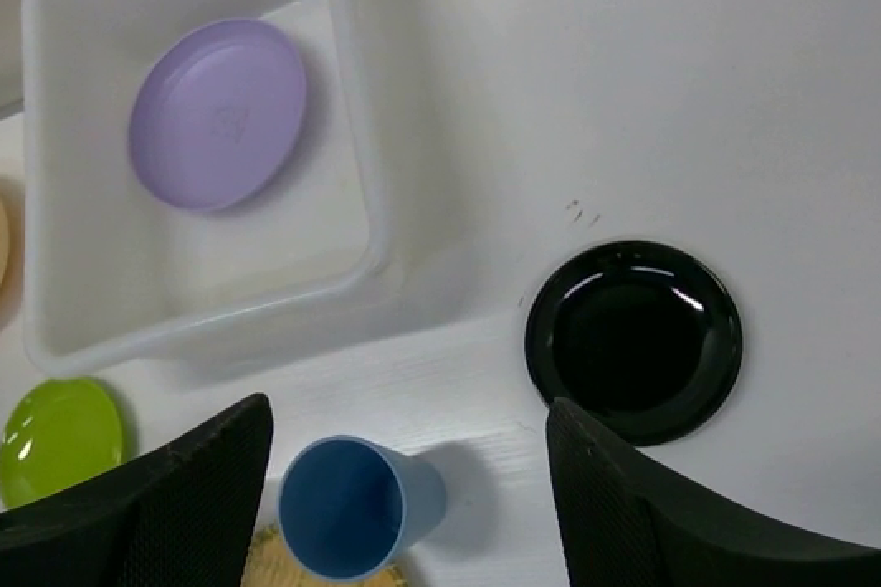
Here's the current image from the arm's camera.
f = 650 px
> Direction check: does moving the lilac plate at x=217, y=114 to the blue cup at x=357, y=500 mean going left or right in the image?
right
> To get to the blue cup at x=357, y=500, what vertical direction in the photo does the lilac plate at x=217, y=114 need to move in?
down
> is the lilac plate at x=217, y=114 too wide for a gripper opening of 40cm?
no
